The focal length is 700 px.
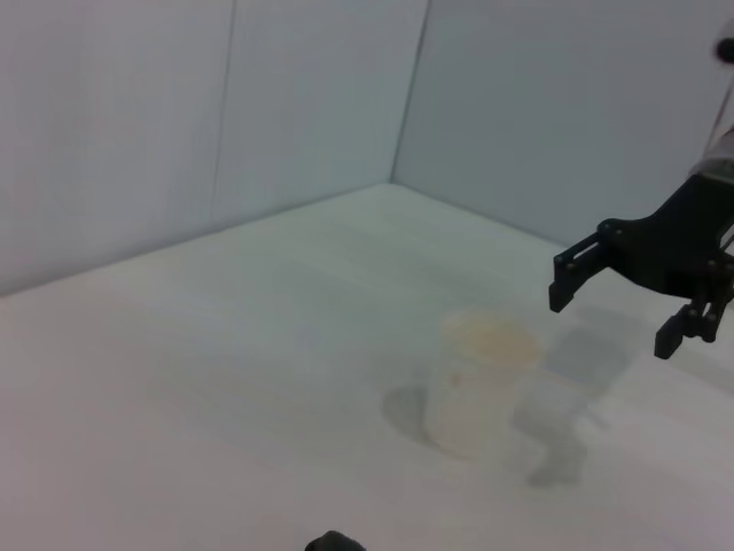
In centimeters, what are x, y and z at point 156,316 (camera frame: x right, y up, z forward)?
(-15.8, -2.9, 54.6)

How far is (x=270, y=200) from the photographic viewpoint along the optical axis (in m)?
0.787

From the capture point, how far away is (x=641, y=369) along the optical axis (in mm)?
655

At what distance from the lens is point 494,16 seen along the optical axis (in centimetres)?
89.2

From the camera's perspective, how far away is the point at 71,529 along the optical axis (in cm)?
34.8

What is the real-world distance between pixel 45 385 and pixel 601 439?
394 millimetres

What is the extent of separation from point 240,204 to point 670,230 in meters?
0.447

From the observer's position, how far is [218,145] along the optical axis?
26.70 inches

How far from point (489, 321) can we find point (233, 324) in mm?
207

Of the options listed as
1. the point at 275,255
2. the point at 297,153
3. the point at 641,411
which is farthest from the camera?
the point at 297,153

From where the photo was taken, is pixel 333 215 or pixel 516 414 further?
pixel 333 215

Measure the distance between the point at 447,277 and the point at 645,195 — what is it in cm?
28.8

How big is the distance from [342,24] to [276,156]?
0.163 m

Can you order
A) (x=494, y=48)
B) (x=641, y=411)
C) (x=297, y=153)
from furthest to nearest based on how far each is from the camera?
(x=494, y=48)
(x=297, y=153)
(x=641, y=411)

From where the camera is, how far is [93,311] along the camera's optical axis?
1.748ft

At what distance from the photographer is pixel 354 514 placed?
401 mm

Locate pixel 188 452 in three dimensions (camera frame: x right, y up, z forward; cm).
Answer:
(-10.1, -10.3, 41.6)

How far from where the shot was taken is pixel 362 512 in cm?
40.3

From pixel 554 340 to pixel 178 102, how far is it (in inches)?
16.05

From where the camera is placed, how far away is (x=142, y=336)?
516 millimetres

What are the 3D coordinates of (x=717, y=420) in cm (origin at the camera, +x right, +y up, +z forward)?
(30.3, -12.0, 59.8)

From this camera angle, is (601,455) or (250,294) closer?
(601,455)

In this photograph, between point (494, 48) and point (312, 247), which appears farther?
point (494, 48)
